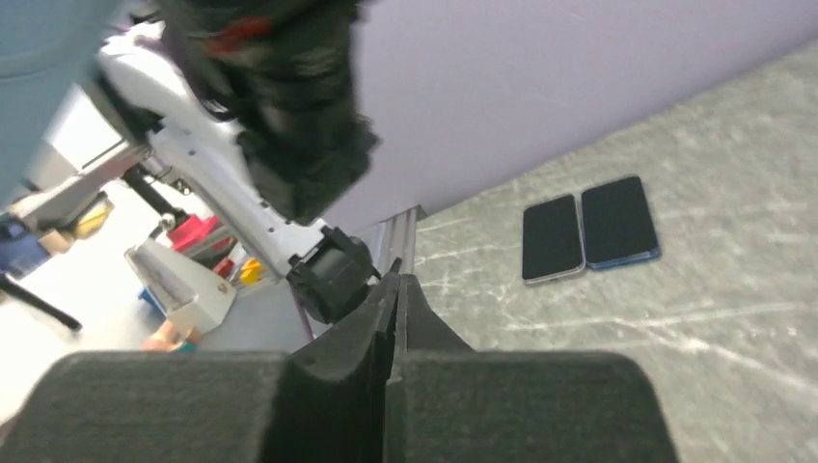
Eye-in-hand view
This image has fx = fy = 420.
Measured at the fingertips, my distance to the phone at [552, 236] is 38.9 centimetres.
